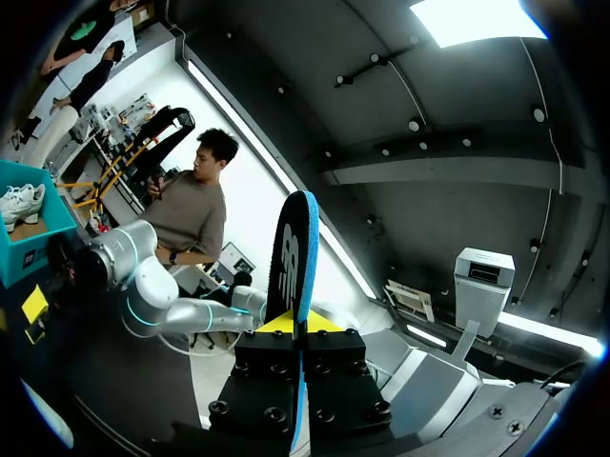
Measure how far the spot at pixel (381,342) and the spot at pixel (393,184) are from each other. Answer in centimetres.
approx. 263.0 centimetres
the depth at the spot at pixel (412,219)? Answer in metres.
approx. 2.790 metres
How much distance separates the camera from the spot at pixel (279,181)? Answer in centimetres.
approx. 327.0 centimetres
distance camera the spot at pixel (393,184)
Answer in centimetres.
approx. 266.9 centimetres
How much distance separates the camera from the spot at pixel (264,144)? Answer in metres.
approx. 2.700 metres
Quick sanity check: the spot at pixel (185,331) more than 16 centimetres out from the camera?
yes
